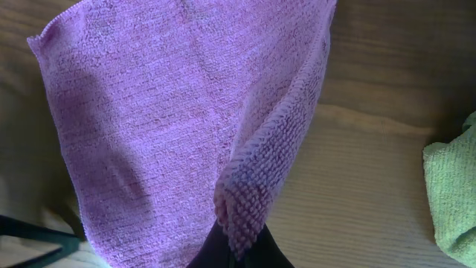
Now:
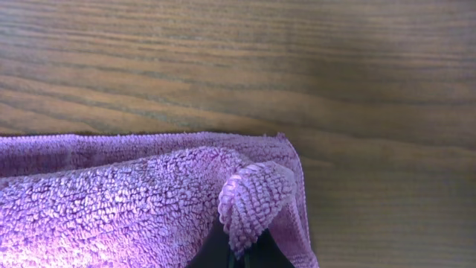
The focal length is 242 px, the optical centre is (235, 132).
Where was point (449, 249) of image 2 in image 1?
[359, 180]
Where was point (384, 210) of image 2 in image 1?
[326, 153]
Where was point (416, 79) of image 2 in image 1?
[376, 63]
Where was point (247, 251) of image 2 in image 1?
on the gripper
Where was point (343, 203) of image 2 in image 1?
[300, 146]
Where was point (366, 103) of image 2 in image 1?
[333, 78]
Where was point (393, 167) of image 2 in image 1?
[339, 126]
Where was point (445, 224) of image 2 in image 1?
[362, 166]
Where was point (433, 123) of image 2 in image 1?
[377, 99]
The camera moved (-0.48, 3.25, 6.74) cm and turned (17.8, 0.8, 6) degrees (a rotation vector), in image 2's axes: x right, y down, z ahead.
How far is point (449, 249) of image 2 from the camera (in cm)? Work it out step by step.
Match in image 1: (359, 180)
Lens distortion: small
With the camera's turn undone = (359, 180) rotated by (-17.8, -0.8, -6) degrees = (377, 250)
Shift in x = 377 − 449 = -72 px
Pixels from centre = 377 − 235 = 142 px
Depth = (focal length × move right − pixels from centre × move ahead) / shift = (242 × (-0.48) − 142 × 6.74) / (-72) = (-116.16 − 957.08) / (-72) = -1073.24 / (-72) = 14.9 cm
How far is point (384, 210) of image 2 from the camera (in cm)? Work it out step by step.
Match in image 1: (326, 153)
Lens distortion: small
With the camera's turn undone = (326, 153) rotated by (-17.8, -0.8, -6) degrees = (335, 222)
Shift in x = 335 − 384 = -49 px
Pixels from centre = 335 − 235 = 100 px
Depth = (focal length × move right − pixels from centre × move ahead) / shift = (242 × (-0.48) − 100 × 6.74) / (-49) = (-116.16 − 674) / (-49) = -790.16 / (-49) = 16.1 cm
